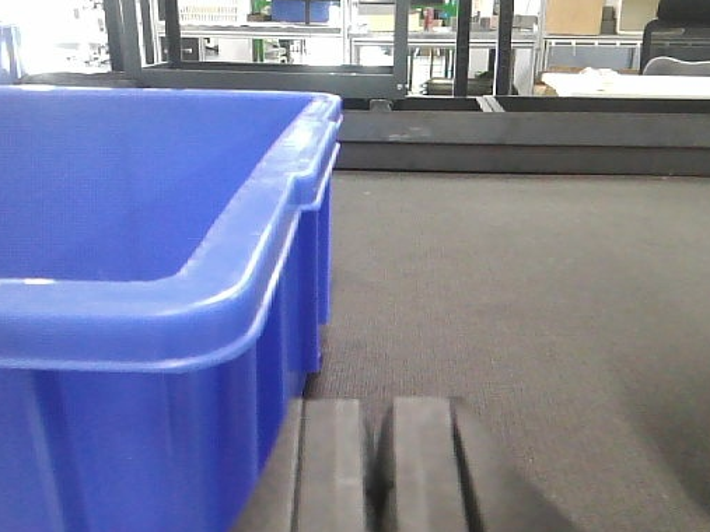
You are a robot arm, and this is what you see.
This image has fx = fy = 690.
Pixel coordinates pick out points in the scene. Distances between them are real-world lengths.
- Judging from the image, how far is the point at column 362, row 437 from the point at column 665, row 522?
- My estimate is 29.2 cm.
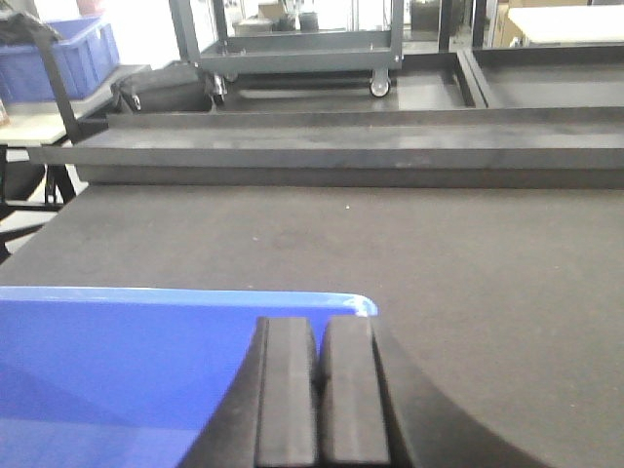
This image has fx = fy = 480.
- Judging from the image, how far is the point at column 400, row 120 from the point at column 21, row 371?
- My estimate is 91.1 cm.
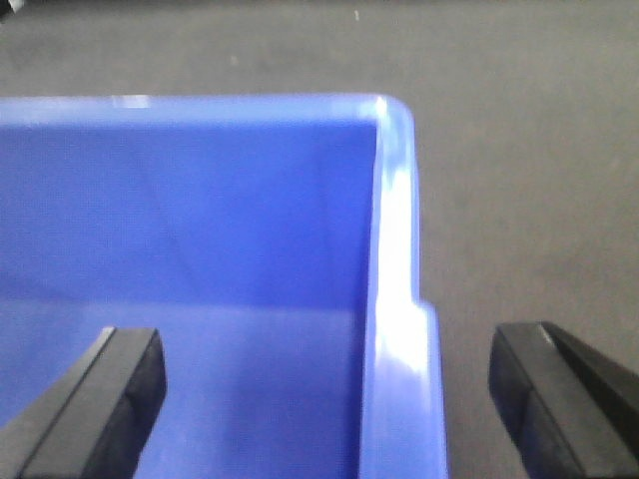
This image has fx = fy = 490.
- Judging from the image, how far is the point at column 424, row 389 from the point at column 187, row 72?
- My estimate is 59.8 cm.
